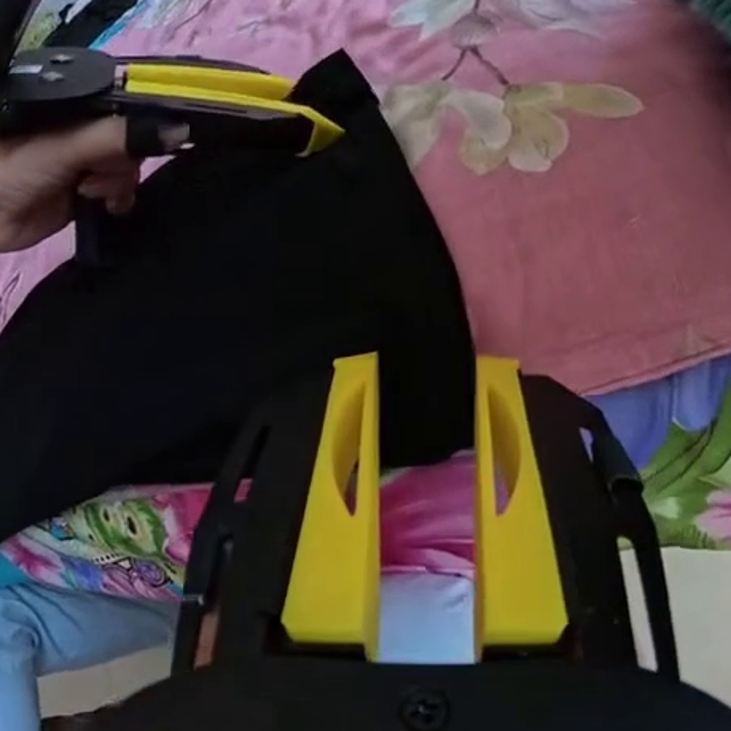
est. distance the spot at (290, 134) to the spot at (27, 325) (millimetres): 316
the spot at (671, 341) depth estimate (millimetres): 147
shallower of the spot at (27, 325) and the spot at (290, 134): spot at (290, 134)
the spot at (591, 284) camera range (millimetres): 166
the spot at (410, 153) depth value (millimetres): 230
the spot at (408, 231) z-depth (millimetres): 210
